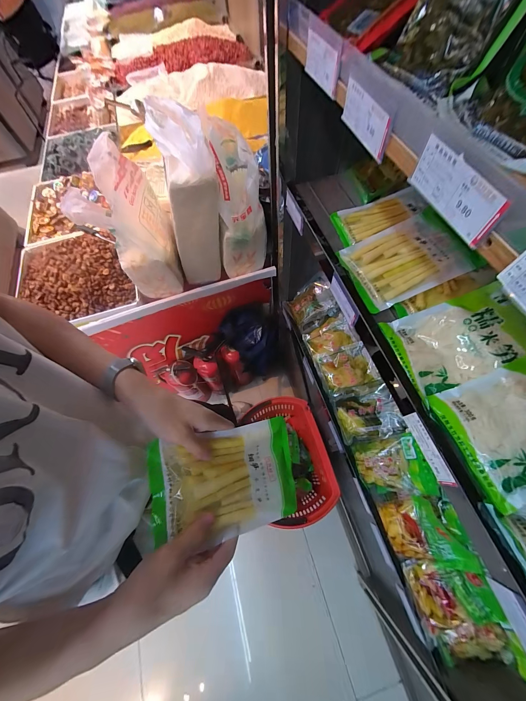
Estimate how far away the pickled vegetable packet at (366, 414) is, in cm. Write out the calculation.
Edges: (337, 423), (398, 407)
Actual size ≈ 19.6 cm
Size in pixels = √((398 - 337)² + (423 - 407)²) = 63 px
Focal length ≈ 250 px
Distance = focal length × actual size / size in pixels = 250 × 19.6 / 63 = 77.8 cm
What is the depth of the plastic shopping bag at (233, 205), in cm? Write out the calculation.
Edges: (225, 120), (248, 274)
Actual size ≈ 47.6 cm
Size in pixels = √((248 - 225)² + (274 - 120)²) = 156 px
Distance = focal length × actual size / size in pixels = 250 × 47.6 / 156 = 76.3 cm
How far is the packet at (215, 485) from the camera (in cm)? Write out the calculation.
Edges: (151, 498), (292, 470)
Actual size ≈ 20.8 cm
Size in pixels = √((292 - 151)² + (498 - 470)²) = 144 px
Distance = focal length × actual size / size in pixels = 250 × 20.8 / 144 = 36.1 cm
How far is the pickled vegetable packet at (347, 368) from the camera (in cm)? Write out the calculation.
Edges: (320, 378), (373, 362)
Actual size ≈ 19.0 cm
Size in pixels = √((373 - 320)² + (378 - 362)²) = 55 px
Distance = focal length × actual size / size in pixels = 250 × 19.0 / 55 = 86.4 cm
